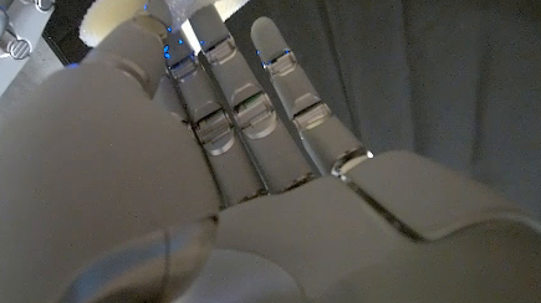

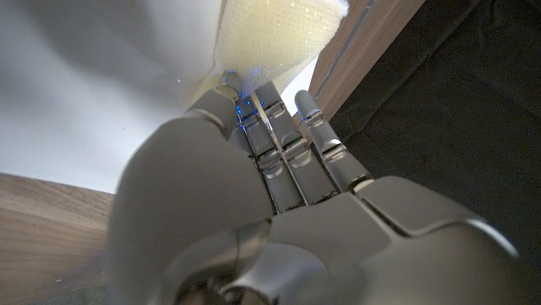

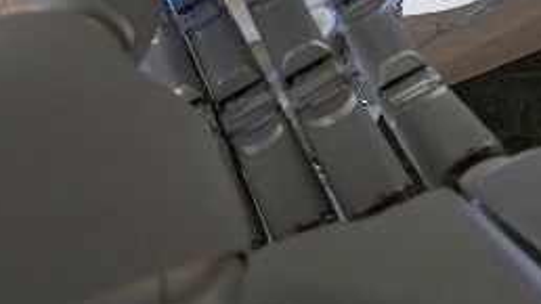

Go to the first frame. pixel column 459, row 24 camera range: 0.459m.
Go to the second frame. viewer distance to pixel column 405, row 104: 0.489m.
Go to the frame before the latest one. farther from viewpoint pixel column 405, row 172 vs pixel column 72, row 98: Pixel column 405, row 172.
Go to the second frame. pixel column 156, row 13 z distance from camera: 0.087m.
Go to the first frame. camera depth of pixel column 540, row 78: 0.479m.
